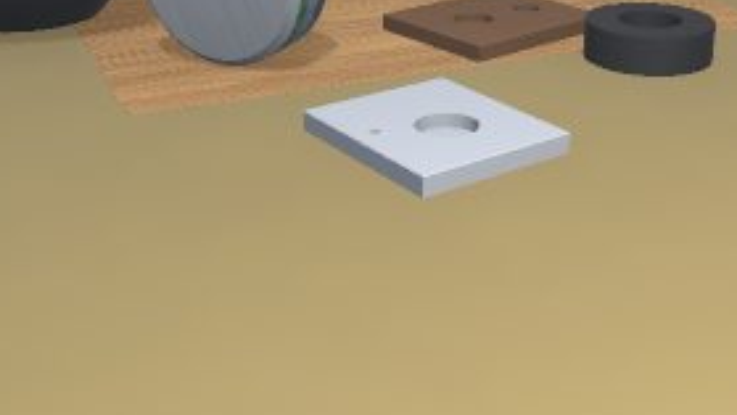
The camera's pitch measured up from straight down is 65 degrees.
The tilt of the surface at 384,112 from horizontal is 0 degrees.
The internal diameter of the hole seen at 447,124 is 26 millimeters.
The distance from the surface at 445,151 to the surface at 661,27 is 192 millimeters.
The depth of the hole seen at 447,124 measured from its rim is 6 millimeters.
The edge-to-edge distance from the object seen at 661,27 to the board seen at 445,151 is 85 millimeters.
